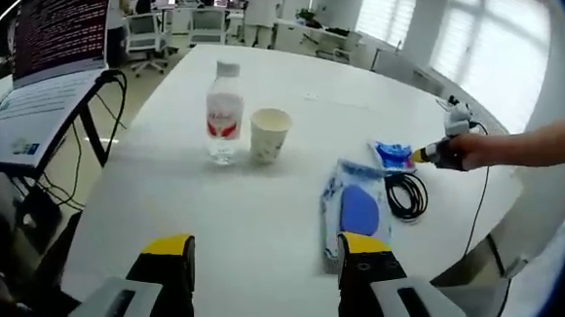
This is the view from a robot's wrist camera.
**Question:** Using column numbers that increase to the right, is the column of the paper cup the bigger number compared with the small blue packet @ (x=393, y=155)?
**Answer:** no

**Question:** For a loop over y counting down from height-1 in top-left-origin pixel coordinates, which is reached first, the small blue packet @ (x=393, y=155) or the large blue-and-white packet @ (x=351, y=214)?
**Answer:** the large blue-and-white packet

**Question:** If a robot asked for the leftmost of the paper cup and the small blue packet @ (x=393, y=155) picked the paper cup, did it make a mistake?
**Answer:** no

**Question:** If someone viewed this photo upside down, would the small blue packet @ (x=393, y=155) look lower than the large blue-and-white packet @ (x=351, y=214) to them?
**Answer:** yes

